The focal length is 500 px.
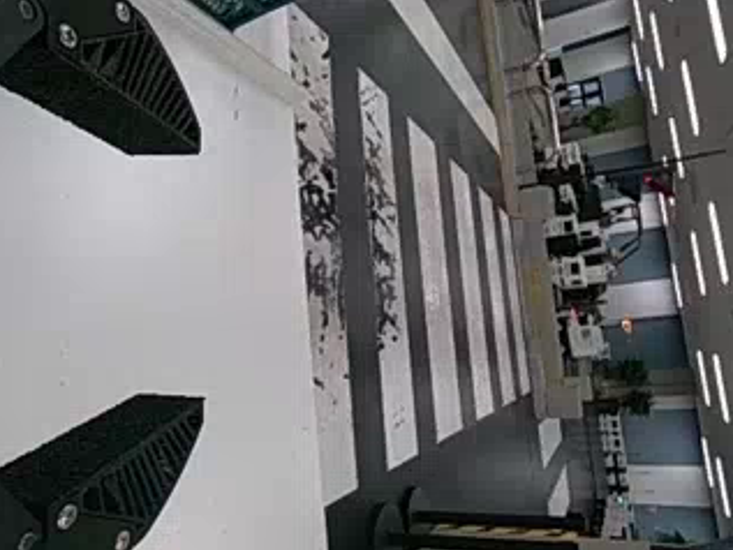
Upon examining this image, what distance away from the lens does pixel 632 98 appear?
519.94 inches

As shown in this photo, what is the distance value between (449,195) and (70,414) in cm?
396.0

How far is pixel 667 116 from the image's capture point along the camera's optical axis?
9926mm

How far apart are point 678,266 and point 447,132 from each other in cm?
995.8

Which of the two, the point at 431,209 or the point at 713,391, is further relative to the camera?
the point at 713,391

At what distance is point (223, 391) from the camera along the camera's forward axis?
0.607 meters

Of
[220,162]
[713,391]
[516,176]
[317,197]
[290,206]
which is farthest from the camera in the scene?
[713,391]

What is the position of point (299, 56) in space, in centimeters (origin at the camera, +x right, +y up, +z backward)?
(-31.2, 102.4, -234.8)

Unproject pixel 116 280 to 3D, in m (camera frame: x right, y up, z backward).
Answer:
(-0.247, -0.006, -0.504)

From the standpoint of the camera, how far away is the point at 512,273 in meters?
6.134

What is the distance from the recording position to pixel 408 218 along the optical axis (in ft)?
10.819

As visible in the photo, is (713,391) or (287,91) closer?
(287,91)

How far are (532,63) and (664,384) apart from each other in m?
9.358

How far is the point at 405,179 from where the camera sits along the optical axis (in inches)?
132.57

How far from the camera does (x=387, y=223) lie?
2.978 metres

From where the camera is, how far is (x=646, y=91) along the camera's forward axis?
496.67 inches

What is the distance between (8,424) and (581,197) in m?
10.064

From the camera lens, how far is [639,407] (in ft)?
40.914

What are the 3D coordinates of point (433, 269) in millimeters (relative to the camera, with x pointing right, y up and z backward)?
(483, 43, -3596)

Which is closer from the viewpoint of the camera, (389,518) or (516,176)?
(389,518)

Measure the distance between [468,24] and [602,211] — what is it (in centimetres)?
542.2

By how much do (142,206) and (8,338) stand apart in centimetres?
18.9

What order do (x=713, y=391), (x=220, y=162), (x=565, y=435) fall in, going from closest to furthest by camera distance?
1. (x=220, y=162)
2. (x=565, y=435)
3. (x=713, y=391)
